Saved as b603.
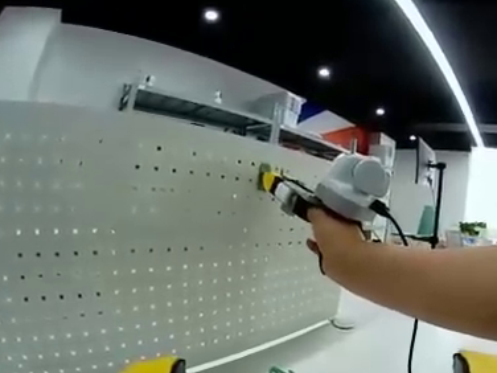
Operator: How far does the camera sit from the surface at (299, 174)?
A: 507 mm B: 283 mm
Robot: A
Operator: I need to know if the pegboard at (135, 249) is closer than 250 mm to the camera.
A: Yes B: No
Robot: B
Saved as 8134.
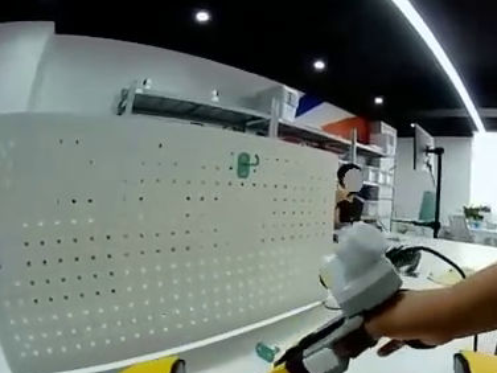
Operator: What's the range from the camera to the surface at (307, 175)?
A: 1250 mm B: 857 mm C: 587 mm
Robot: C
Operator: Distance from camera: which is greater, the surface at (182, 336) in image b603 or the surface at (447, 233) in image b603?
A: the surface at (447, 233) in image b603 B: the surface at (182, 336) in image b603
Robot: A
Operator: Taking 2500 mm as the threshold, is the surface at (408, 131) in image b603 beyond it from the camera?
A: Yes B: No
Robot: A
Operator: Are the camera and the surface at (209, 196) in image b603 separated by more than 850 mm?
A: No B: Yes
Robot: A
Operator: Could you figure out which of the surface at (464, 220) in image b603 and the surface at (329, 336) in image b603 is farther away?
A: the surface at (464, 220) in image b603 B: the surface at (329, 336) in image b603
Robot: A
